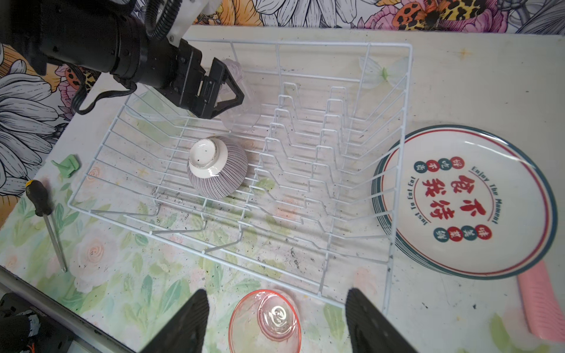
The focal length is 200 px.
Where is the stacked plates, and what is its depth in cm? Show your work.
Location: (464, 199)
Edge pixels: (471, 278), (485, 132)
Span in pixels = √((485 − 471)² + (278 − 132)²) = 147 px
Real span ≈ 19.1 cm
Distance from the camera = focal length × real span / span in pixels = 200 × 19.1 / 147 = 26.0 cm
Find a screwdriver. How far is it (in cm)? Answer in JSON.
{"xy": [46, 214], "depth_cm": 44.4}
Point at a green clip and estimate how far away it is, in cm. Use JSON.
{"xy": [68, 165], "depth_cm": 47.7}
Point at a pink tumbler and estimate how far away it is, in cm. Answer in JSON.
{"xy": [265, 321], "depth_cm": 30.2}
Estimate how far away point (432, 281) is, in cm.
27.9
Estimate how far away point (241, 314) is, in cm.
31.2
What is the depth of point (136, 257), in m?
0.377
